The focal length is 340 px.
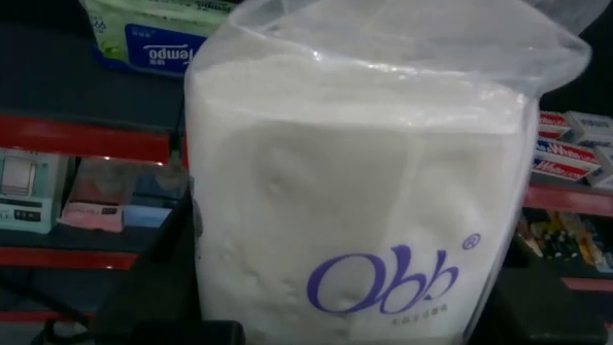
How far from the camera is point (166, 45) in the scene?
377mm

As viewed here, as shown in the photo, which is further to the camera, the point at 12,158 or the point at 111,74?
the point at 12,158

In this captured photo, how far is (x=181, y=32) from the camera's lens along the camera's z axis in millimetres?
367

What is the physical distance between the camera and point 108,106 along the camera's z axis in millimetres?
378

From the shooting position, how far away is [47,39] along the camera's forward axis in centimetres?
40.8

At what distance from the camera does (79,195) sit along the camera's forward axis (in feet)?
2.242

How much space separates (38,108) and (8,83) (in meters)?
0.049

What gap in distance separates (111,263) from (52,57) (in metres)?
0.454

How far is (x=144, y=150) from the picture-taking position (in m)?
0.381

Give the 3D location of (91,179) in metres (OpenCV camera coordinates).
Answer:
(-0.462, 0.016, 0.703)

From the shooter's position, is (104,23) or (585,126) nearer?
(104,23)

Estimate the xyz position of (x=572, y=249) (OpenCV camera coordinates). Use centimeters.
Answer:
(76.8, 22.4, 98.4)

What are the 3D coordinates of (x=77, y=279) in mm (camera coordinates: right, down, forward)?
(-657, 308, 938)

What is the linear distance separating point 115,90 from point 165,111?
6.4 centimetres

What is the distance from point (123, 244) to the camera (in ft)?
2.260

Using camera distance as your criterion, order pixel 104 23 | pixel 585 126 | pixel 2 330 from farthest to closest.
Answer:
1. pixel 2 330
2. pixel 585 126
3. pixel 104 23

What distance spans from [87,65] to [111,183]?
1.234ft

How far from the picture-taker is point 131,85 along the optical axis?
0.401 metres

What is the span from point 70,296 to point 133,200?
466 mm

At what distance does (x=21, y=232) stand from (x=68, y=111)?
45.0 cm

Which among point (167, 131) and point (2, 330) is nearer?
point (167, 131)

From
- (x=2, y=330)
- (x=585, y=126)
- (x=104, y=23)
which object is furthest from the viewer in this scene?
(x=2, y=330)

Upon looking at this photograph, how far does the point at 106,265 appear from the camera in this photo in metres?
0.692
